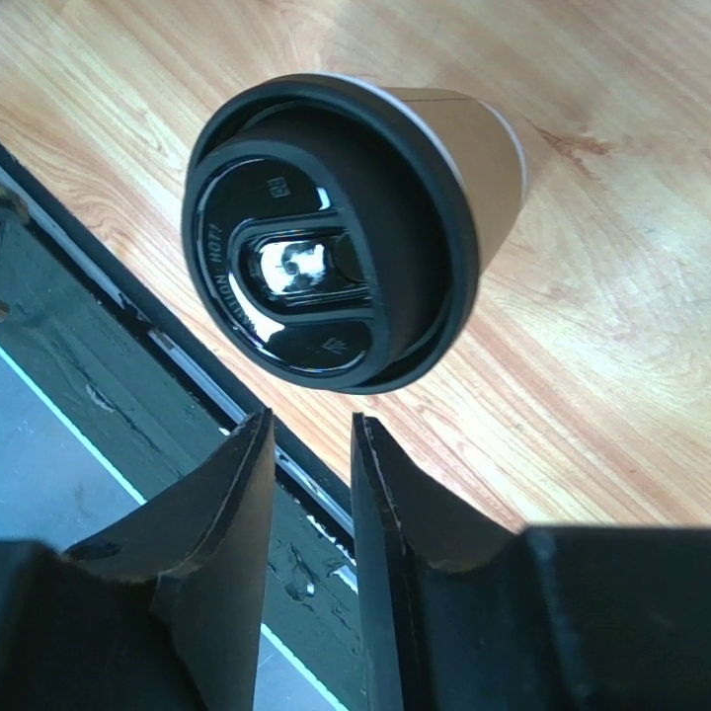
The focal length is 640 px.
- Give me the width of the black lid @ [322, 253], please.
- About 8.4 centimeters
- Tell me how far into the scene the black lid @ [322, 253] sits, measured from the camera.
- About 15.4 centimeters
